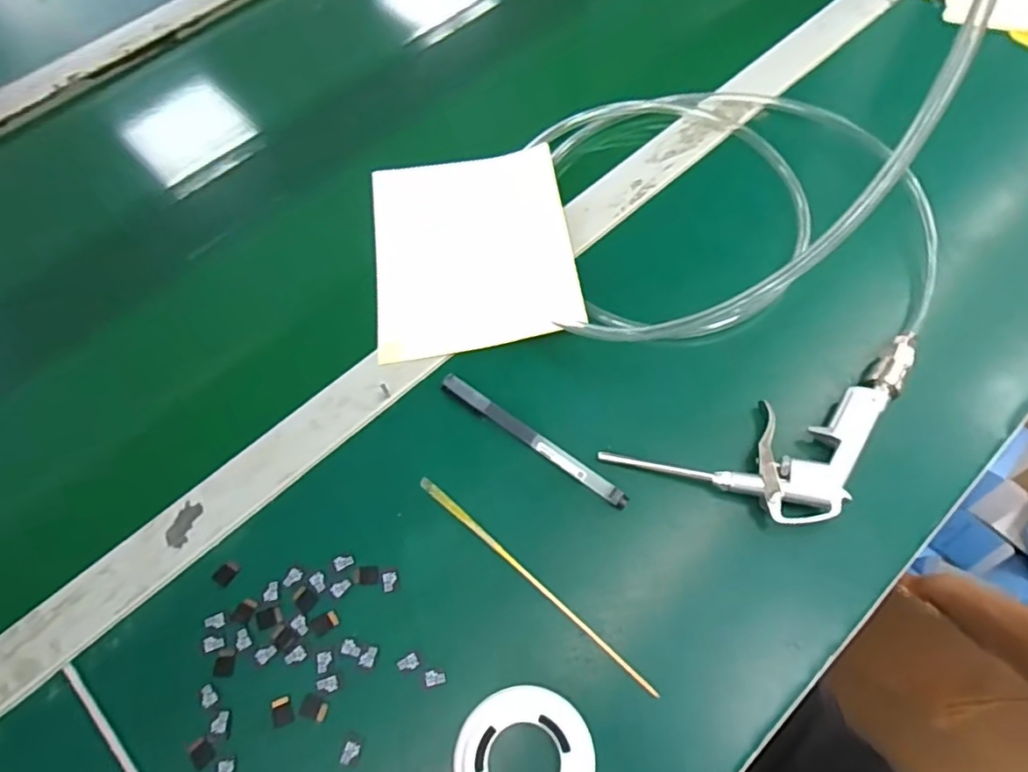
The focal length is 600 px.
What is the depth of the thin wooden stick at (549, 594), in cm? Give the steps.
Opposite edges: (422, 481), (660, 696)
True span across the line of sight ≈ 19.4 cm
Span in pixels = √((660 − 422)² + (696 − 481)²) = 321 px
Distance = focal length × true span / span in pixels = 600 × 19.4 / 321 = 36.3 cm
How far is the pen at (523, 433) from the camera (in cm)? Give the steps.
Opposite edges: (443, 379), (627, 504)
True span across the line of sight ≈ 14.6 cm
Span in pixels = √((627 − 443)² + (504 − 379)²) = 222 px
Distance = focal length × true span / span in pixels = 600 × 14.6 / 222 = 39.5 cm
